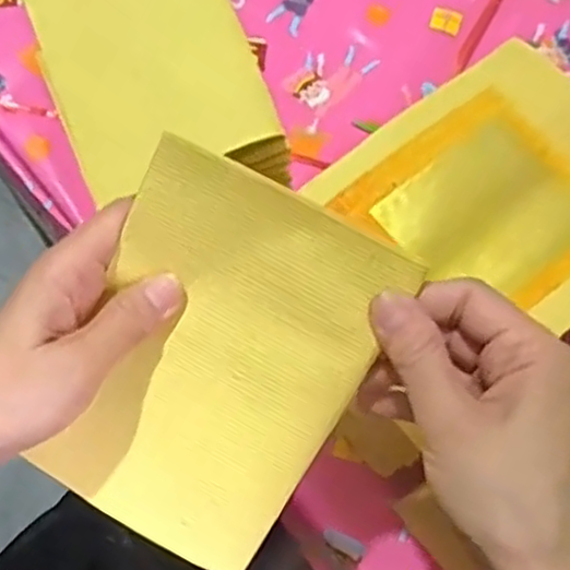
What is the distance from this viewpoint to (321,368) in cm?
31.5

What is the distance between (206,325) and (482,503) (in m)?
0.129

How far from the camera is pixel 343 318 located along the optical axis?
31.0cm

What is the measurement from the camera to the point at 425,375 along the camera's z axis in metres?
0.288

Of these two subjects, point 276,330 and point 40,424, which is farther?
point 276,330

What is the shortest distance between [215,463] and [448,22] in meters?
0.387

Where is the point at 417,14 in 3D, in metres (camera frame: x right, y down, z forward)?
(0.094, -0.193, 0.570)

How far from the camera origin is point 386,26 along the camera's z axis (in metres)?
0.566

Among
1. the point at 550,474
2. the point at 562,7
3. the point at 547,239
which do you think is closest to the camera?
the point at 550,474

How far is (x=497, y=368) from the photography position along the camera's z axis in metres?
0.296

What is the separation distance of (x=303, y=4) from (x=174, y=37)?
0.434 feet

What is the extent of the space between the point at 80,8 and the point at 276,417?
29.4 cm

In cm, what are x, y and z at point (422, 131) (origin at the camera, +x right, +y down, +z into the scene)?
(8.2, -9.2, 47.7)

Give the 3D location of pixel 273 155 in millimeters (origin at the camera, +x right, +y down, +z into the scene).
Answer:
(-7, -75, 450)

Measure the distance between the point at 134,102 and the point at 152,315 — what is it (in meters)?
0.218

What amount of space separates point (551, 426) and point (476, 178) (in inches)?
8.85

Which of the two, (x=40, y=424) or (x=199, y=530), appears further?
(x=199, y=530)

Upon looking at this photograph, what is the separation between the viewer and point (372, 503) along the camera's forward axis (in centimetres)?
46.5

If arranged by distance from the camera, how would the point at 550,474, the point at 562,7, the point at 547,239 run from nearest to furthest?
the point at 550,474, the point at 547,239, the point at 562,7

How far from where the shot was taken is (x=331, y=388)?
31.5 centimetres

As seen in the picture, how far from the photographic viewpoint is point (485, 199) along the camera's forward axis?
46.6 centimetres

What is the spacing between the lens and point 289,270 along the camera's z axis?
311mm

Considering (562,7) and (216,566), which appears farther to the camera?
(562,7)
